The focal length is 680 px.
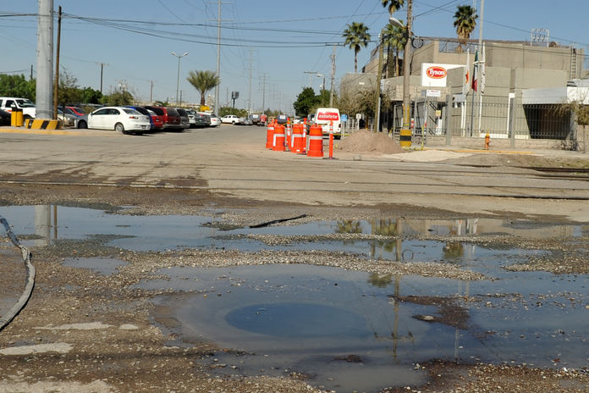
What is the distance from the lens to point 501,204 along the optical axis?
13.5 meters

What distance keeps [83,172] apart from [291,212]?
7443 mm

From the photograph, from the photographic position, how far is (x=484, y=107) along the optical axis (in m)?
44.0

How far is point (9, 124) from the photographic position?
1725 inches

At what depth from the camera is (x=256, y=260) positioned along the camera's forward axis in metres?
7.49

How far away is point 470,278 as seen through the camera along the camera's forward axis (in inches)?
273

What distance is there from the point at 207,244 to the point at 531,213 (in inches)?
264

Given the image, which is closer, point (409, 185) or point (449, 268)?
point (449, 268)

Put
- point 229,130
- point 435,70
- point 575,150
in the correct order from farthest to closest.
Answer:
1. point 229,130
2. point 435,70
3. point 575,150

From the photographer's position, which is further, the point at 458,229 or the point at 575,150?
the point at 575,150

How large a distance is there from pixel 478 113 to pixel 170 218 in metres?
34.6

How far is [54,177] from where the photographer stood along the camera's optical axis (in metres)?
15.5

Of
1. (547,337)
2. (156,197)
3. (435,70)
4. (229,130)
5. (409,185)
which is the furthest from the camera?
(229,130)

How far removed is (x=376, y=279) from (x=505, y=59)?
6807 centimetres

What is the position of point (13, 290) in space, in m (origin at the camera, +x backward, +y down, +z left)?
(-5.99, 0.81, 2.40)

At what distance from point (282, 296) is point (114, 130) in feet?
133

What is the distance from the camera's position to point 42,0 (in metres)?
36.6

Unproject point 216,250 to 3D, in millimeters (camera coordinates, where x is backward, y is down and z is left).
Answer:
(-8022, 626, 909)

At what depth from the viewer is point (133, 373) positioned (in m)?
4.17

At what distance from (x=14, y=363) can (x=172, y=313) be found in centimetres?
136

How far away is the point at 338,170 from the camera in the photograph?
2035cm

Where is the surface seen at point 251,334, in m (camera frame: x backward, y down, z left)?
(-4.99, 1.00, 0.31)
